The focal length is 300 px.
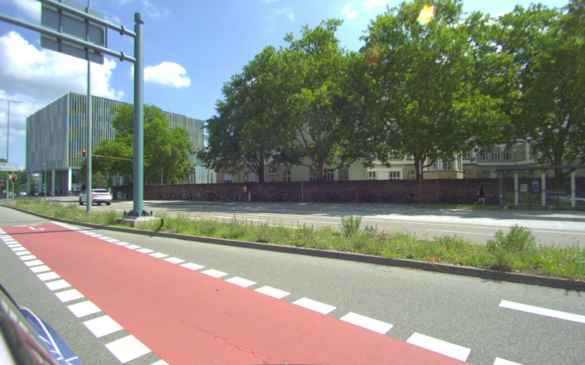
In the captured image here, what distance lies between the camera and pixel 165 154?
161 ft

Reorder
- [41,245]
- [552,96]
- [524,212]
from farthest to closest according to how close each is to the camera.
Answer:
[552,96]
[524,212]
[41,245]

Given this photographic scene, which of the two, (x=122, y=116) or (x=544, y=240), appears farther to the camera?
(x=122, y=116)

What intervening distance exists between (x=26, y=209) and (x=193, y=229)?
55.5 feet

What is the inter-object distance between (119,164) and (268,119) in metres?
26.9

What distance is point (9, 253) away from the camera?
7021 mm

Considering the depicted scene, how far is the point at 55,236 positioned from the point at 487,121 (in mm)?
23644

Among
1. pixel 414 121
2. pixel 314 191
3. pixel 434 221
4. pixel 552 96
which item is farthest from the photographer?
pixel 314 191

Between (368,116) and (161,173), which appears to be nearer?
(368,116)

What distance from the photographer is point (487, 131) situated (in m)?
20.5

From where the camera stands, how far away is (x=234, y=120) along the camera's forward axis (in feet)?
109

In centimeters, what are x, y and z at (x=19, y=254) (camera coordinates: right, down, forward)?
(-604, 159, 683)

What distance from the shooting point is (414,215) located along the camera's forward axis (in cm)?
1832

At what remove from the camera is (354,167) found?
138ft

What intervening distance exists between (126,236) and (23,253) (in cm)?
239

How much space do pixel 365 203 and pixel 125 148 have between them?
3653 cm

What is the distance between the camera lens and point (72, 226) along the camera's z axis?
39.0 feet

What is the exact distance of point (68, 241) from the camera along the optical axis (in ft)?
27.9

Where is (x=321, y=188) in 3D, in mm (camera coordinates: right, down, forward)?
(3580, 736, 31988)

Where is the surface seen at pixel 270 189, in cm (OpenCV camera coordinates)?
(-197, 95, 3499)

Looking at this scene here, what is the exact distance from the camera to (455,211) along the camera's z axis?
18.5m

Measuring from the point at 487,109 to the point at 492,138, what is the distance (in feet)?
14.1

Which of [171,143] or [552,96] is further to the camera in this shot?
[171,143]
